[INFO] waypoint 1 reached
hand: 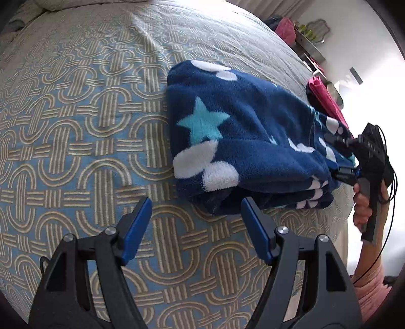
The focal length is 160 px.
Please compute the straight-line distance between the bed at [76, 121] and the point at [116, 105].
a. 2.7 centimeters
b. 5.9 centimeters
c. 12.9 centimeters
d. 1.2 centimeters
b.
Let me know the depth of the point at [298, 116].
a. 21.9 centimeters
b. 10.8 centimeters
a.
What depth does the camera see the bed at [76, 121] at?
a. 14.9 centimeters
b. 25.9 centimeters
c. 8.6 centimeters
a.
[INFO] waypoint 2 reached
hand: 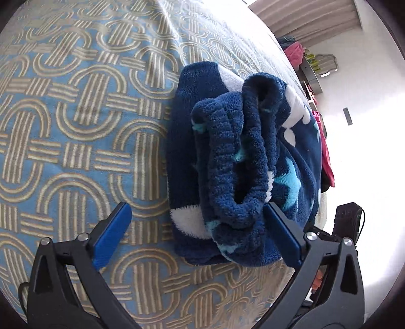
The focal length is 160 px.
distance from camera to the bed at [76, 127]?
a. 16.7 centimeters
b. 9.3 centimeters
b.
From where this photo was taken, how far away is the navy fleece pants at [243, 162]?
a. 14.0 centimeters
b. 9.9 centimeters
b.
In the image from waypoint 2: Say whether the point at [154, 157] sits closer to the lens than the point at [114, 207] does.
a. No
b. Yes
a.
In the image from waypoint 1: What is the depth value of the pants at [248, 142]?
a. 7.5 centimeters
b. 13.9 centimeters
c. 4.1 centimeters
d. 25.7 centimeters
b.
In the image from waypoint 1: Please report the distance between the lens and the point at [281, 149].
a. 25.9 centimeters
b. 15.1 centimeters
b.
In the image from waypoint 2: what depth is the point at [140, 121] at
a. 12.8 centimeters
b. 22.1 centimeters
a.
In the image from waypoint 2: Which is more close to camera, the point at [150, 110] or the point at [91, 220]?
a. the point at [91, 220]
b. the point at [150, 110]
a.
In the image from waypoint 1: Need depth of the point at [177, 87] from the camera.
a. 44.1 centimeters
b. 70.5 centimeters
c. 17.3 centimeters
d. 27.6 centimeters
c.
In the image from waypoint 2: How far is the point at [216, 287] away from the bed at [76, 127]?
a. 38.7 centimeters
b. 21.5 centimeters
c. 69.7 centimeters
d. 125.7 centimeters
b.
